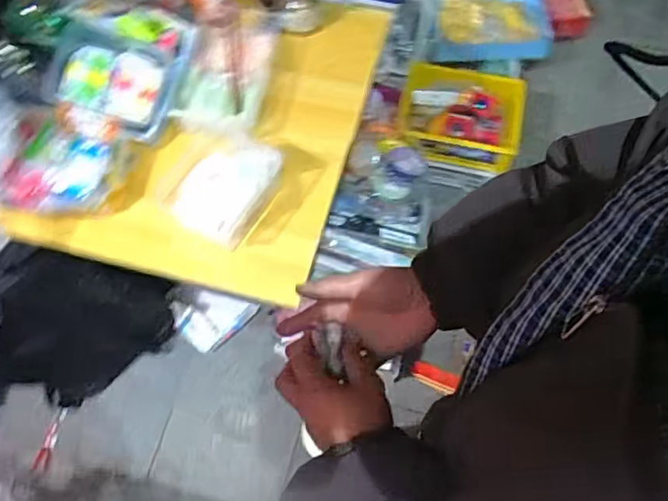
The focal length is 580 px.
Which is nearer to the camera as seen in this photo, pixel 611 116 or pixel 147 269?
pixel 147 269

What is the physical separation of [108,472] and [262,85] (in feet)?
2.986

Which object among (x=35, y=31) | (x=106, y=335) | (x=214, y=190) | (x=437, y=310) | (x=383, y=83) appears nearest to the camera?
(x=437, y=310)

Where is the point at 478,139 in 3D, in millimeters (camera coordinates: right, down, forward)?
(337, -258, 1350)

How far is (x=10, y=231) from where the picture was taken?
35.13 inches

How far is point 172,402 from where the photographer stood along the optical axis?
4.403 feet

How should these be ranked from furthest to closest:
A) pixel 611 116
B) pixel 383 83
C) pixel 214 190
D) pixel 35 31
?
pixel 611 116
pixel 383 83
pixel 35 31
pixel 214 190

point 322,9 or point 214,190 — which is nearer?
point 214,190

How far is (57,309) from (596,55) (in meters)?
1.500

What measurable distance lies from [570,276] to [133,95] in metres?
0.801

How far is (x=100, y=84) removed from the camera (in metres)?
0.891

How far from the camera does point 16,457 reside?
4.194 ft

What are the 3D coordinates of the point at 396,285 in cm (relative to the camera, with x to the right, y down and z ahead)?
(5.4, 3.1, 50.3)

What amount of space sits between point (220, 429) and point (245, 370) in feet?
0.481

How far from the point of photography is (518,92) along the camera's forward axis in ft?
4.359

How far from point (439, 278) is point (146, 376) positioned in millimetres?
1028

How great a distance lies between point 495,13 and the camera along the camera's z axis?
153.2cm

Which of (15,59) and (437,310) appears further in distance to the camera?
(15,59)

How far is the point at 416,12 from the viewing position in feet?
4.842

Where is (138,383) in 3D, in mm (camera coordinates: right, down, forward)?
(-452, 306, 1337)

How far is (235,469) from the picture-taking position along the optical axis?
1320mm

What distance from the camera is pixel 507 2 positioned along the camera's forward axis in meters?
1.554

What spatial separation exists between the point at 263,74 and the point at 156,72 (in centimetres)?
18.2
